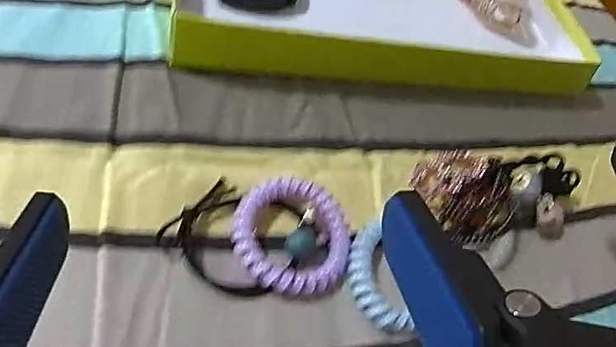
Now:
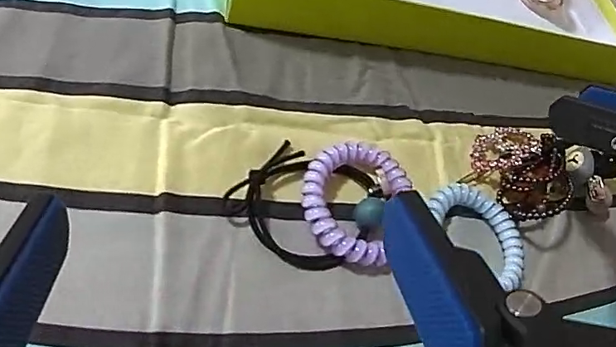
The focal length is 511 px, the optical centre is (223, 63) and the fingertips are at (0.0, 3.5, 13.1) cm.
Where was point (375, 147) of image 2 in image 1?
[308, 180]
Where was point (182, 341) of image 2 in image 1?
out of view
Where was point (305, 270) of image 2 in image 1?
[235, 299]
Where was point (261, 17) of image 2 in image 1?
[204, 59]
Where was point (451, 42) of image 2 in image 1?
[397, 71]
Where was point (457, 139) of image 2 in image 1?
[397, 167]
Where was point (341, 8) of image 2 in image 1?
[282, 47]
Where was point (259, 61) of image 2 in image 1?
[201, 102]
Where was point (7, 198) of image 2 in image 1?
out of view
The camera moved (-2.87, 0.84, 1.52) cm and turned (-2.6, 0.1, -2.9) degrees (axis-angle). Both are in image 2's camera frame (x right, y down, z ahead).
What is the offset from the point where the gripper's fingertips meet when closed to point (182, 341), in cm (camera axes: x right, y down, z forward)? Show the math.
Same point in image 1: out of view, so can't triangulate
Depth by eye ≈ 14.5 cm
Right of the camera ≈ -1.3 cm
Down from the camera ≈ 8.8 cm
Offset = (right, down, depth) - fingertips = (-1.3, 8.8, 14.5) - (0.0, 3.5, 13.1) = (-1.3, 5.3, 1.4) cm
If I closed now, would that point be between the fingertips? no
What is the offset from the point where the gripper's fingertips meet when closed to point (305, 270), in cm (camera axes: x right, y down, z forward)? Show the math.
Same point in image 1: (235, 299)
Lens distortion: large, but it has little effect on this depth
Without the rotation = (235, 299) rotated by (2.6, -0.1, 2.9) degrees = (223, 272)
Shift in x = 223 - 305 = -82 px
Pixels from centre = 223 - 223 = 0 px
Depth = (focal length * move right - pixels from centre * move ahead) / shift = (511 * (-2.87) - 0 * 1.52) / (-82) = (-1466.57 - 0) / (-82) = -1466.57 / (-82) = 17.9 cm
Right of the camera ≈ 3.1 cm
Down from the camera ≈ 7.7 cm
Offset = (right, down, depth) - fingertips = (3.1, 7.7, 17.9) - (0.0, 3.5, 13.1) = (3.1, 4.2, 4.8) cm
If I closed now, would that point be between the fingertips? no
